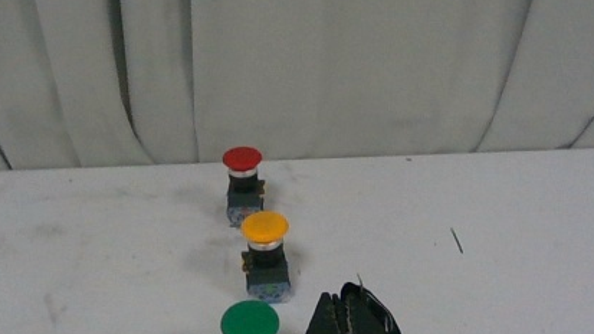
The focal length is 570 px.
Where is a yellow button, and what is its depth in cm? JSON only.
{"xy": [263, 226], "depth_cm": 46.2}
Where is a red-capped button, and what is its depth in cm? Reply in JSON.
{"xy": [238, 157], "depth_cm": 55.0}
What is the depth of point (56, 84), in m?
0.60
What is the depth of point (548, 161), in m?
0.67
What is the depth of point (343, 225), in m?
0.58
